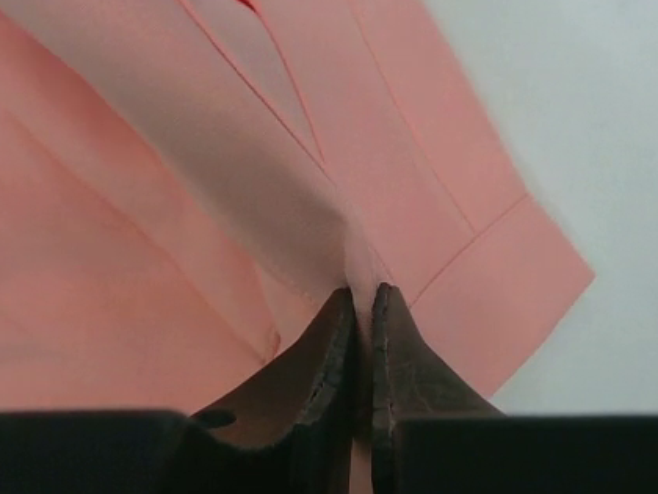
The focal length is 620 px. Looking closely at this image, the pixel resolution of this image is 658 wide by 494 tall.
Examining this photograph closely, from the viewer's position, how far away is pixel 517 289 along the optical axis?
243 millimetres

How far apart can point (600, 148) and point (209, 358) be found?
174 mm

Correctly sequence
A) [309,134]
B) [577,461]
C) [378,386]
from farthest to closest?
[309,134], [378,386], [577,461]

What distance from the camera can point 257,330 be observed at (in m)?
0.230

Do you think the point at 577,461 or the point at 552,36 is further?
the point at 552,36

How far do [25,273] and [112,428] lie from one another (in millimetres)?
217

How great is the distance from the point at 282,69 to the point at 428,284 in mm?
96

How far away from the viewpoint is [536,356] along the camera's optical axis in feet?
0.809

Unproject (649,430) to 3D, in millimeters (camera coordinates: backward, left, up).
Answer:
(-32, -17, -10)

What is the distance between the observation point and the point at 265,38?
22.1cm

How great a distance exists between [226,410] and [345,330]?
38 mm

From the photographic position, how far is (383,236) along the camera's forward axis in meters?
0.230

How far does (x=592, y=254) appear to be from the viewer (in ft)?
0.804

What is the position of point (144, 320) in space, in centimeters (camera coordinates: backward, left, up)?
(-23.4, 6.7, -2.7)

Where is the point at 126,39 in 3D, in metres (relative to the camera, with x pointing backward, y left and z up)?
(-0.200, 0.064, 0.066)

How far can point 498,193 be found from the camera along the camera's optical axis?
240 mm

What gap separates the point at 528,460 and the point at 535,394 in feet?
0.768

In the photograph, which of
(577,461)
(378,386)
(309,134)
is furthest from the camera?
(309,134)

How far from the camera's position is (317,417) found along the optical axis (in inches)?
2.97

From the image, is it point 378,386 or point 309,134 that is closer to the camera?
point 378,386

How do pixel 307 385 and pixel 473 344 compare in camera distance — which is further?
pixel 473 344

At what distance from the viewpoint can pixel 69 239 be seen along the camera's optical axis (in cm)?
23.2

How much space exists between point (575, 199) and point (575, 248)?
0.020 m
